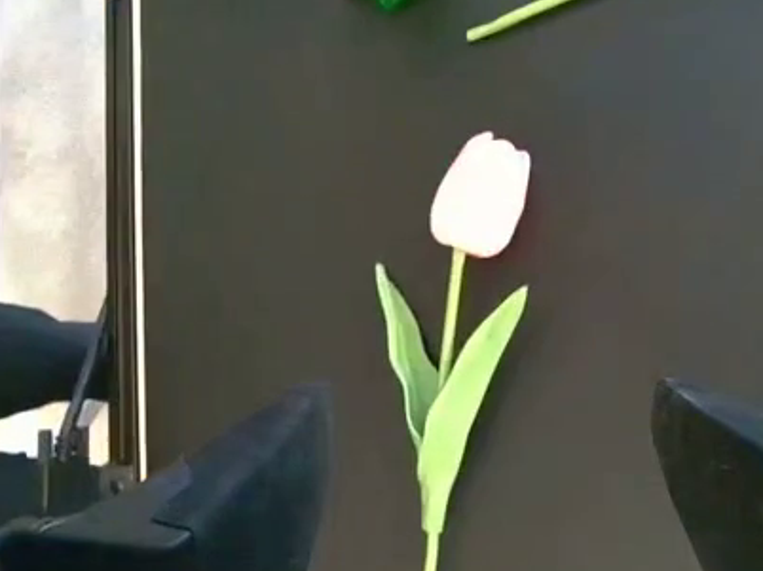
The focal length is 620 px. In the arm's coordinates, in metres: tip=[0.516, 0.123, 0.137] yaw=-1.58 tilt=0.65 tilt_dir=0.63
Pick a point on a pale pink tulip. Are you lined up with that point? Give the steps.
Pale pink tulip: pixel (475, 194)
Going straight down, the gripper lands at: (624, 397)
Gap right in the image ≈ -0.048 m
Gap up in the image ≈ 0.076 m
Image right, in the arm's axes = (cos(yaw), sin(yaw)) = (cos(-1.58), sin(-1.58)) = (-0.009, -1.000)
Image up, in the arm's axes = (-sin(yaw), cos(yaw)) = (1.000, -0.009)
Move = gap right × image right + gap up × image up = -0.048 × (-0.009, -1.000) + 0.076 × (1.000, -0.009) = (0.076, 0.047) m
New position = tip + move = (0.516, 0.123) + (0.076, 0.047) = (0.592, 0.170) m
Length of the move = √(0.076² + 0.047²) = 0.089 m
Lined up (within 0.02 m)? 0.089 ≥ 0.02, so no
